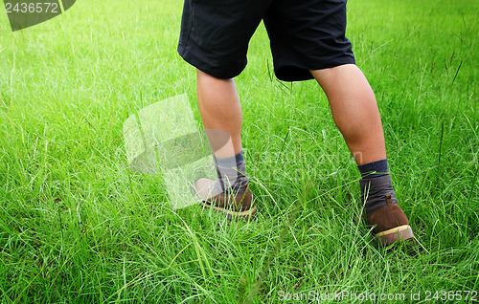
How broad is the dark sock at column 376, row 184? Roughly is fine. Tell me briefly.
The dark sock at column 376, row 184: about 0.1 m.
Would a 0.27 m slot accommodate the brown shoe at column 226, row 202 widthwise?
Yes
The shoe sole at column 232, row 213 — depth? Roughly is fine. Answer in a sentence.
The camera is 1.7 m from the shoe sole at column 232, row 213.
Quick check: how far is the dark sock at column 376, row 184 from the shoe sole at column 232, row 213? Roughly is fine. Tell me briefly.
Roughly 0.5 m in a straight line.
